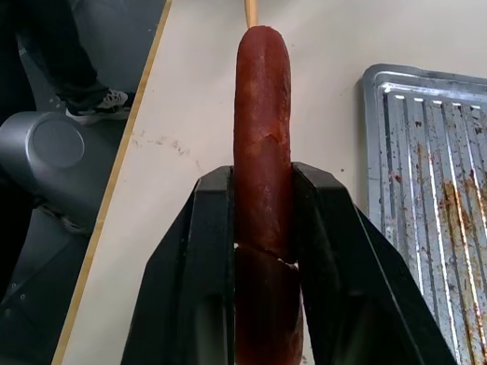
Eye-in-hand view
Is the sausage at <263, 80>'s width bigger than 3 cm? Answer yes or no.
No.
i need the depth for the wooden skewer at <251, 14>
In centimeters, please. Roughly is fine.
The depth is 15 cm.
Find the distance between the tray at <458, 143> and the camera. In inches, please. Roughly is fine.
That's 9 in.
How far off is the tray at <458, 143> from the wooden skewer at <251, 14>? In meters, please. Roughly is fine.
Close to 0.16 m.
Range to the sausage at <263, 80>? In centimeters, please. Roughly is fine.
10 cm.
